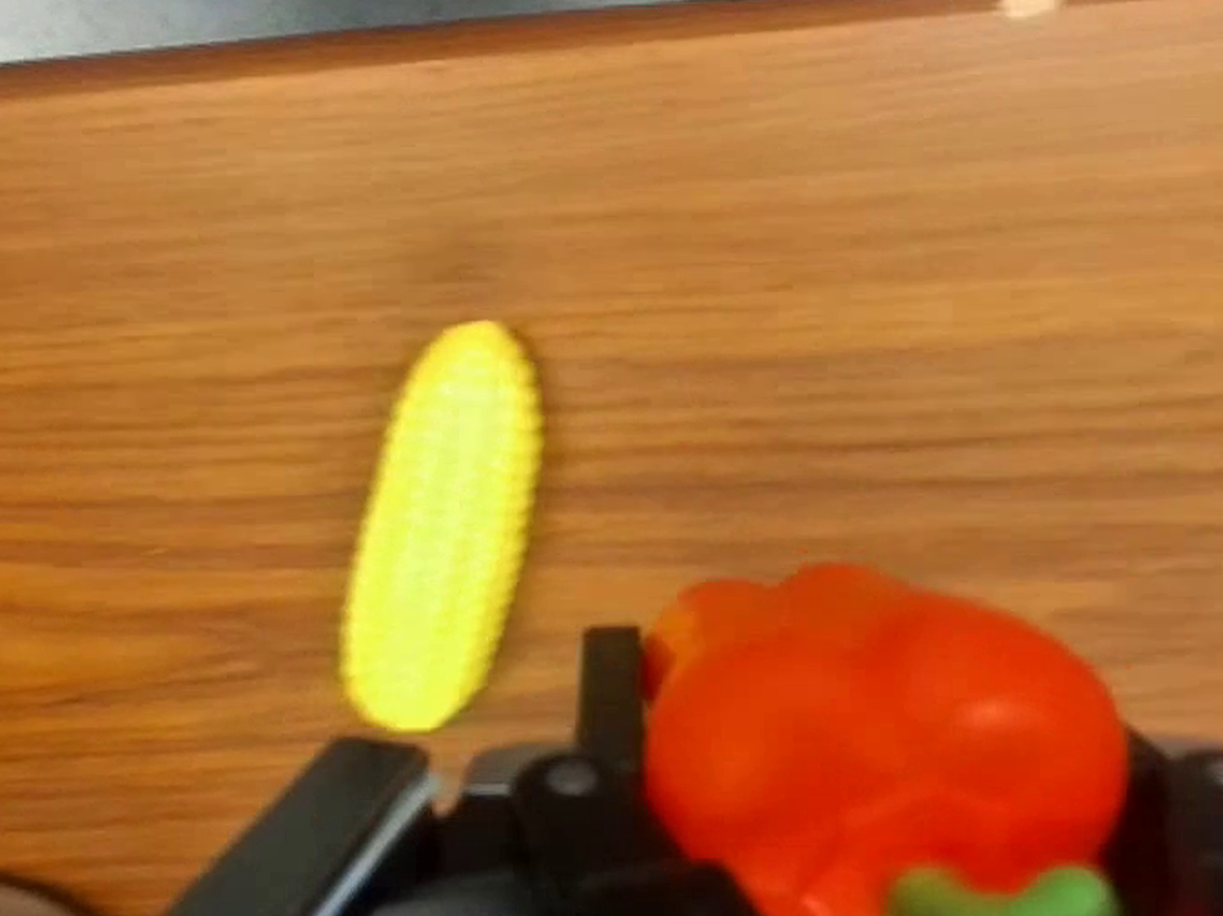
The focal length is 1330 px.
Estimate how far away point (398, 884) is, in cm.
11.3
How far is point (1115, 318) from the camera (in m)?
0.28
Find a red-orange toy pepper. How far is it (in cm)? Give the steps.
Pixel: (884, 731)
Edge pixels: (646, 775), (1124, 792)
Apparent span = sqrt((1124 - 646)**2 + (792 - 775)**2) = 478 px
True span ~ 4.5 cm
Distance from the camera = focal length * true span / apparent span = 1330 * 4.5 / 478 = 12.5 cm
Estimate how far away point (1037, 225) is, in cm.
27.7
